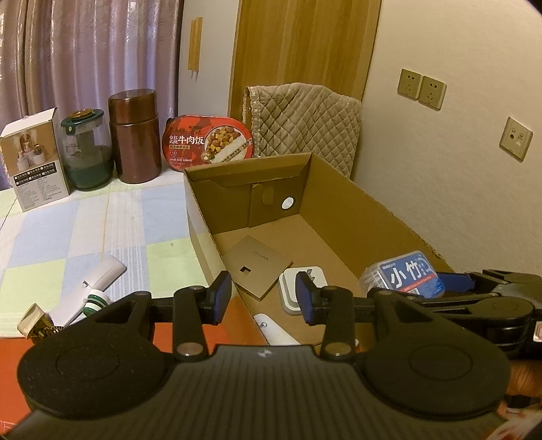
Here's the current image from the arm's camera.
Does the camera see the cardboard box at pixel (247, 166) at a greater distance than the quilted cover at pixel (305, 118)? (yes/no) No
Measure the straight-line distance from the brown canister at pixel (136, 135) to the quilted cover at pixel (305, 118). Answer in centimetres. 45.3 centimetres
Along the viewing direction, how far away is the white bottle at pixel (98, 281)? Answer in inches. 11.3 inches
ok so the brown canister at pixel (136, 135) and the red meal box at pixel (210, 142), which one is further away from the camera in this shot The red meal box
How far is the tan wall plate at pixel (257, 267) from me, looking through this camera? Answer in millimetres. 356 millimetres
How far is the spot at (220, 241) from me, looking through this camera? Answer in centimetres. 39.8 centimetres
